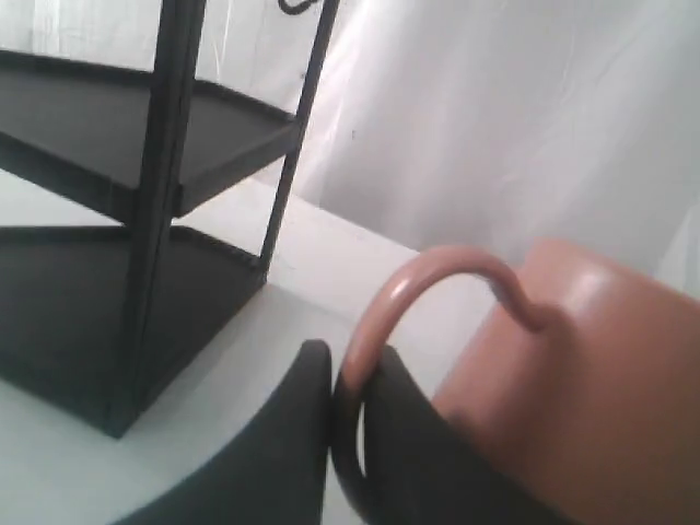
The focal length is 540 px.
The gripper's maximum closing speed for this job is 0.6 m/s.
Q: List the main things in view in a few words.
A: Pink mug, black tiered rack, dark gripper fingers
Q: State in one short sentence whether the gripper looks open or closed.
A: The gripper looks nearly closed, with its dark fingers close together around the handle.
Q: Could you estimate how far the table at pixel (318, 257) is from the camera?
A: 25.5 inches.
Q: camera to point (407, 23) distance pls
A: 26.6 inches.
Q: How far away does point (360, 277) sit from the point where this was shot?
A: 24.8 inches.
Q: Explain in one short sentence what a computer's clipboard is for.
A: It temporarily holds copied or cut data so that it can be pasted elsewhere.
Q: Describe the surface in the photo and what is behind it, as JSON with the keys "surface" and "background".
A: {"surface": "plain white", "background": "pale, whitish sheet or curtain"}
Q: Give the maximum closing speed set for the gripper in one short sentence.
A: The maximum closing speed is 0.6 m/s.
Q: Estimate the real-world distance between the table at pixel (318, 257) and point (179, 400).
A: 10.9 inches.
